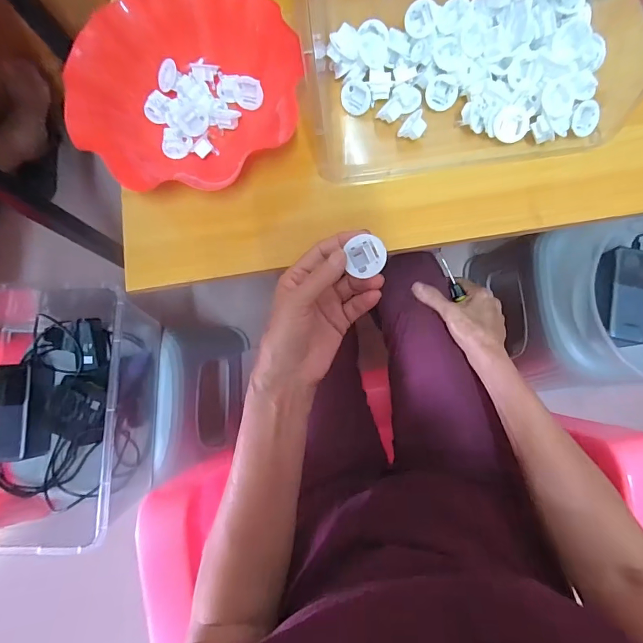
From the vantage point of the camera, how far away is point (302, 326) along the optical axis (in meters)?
0.308

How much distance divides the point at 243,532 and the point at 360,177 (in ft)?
1.150

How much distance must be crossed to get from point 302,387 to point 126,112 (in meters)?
0.350

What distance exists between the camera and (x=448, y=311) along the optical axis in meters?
0.458

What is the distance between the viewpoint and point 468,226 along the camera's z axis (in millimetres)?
425

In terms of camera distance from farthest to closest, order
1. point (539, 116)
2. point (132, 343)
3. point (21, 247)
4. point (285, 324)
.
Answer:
1. point (21, 247)
2. point (132, 343)
3. point (539, 116)
4. point (285, 324)

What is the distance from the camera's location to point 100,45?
0.410 metres

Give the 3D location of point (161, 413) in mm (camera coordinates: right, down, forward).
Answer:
(-235, 135, 613)

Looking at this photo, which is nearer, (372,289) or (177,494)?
(372,289)

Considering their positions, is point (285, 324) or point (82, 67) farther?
point (82, 67)

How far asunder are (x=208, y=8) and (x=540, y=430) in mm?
526

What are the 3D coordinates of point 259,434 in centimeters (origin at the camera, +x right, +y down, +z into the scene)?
(-4.7, 8.6, 31.5)

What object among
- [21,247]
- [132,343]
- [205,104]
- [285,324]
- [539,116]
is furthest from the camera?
[21,247]

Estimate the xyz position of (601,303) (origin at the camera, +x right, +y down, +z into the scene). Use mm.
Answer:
(383, -25, 539)

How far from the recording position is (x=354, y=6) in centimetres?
44.0

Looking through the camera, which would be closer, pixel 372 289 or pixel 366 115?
pixel 372 289

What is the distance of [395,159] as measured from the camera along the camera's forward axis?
430mm

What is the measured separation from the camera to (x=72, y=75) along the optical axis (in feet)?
1.297

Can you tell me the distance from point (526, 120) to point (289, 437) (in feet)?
1.250

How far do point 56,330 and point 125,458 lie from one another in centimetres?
22.0

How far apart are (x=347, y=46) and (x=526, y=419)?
0.402 meters

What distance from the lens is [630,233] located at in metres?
0.588

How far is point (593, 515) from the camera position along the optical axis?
1.018 ft
